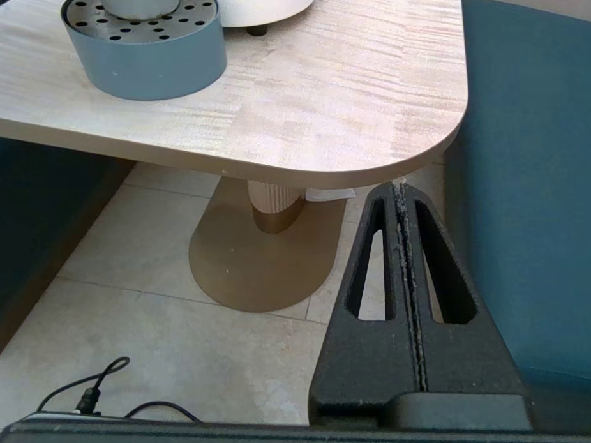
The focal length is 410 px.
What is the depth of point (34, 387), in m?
0.852
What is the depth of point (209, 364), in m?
0.923
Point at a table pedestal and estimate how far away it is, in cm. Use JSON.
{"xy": [267, 233], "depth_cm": 115.2}
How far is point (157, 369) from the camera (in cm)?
90.2
